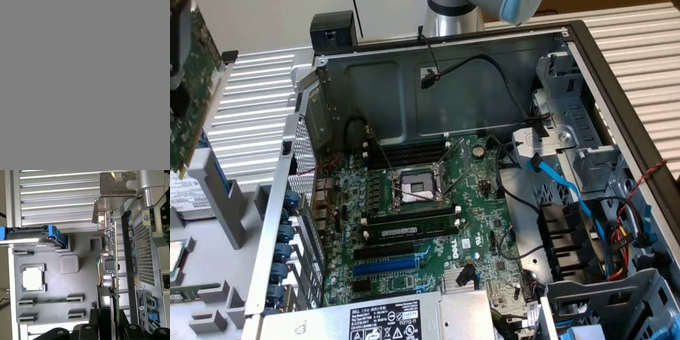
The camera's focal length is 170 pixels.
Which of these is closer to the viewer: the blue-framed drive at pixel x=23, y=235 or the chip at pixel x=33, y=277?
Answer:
blue-framed drive
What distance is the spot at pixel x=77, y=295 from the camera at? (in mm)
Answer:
385
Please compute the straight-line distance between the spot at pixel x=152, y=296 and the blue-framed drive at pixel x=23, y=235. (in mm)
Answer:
224
